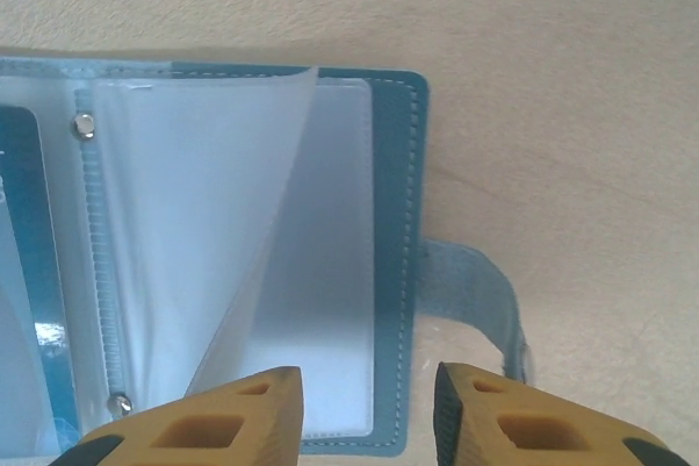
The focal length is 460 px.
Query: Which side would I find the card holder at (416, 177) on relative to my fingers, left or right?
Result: Right, no doubt.
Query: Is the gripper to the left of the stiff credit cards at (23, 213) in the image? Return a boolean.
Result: false
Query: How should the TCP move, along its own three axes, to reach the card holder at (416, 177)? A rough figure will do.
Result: Move 1 cm right, 3 cm up and 4 cm forward.
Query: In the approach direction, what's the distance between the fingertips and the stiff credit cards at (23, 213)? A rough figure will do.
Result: About 2 cm, forward only.
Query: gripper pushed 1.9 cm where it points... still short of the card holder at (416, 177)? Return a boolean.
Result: true
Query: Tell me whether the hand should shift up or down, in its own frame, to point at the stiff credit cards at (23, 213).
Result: The gripper should go up.
